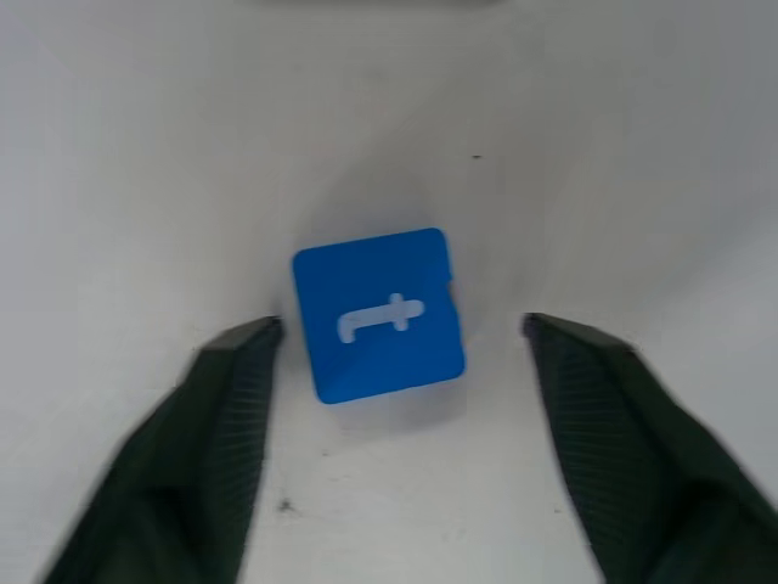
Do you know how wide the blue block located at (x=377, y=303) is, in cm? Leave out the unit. 3.0
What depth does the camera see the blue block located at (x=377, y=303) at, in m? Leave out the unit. 0.094
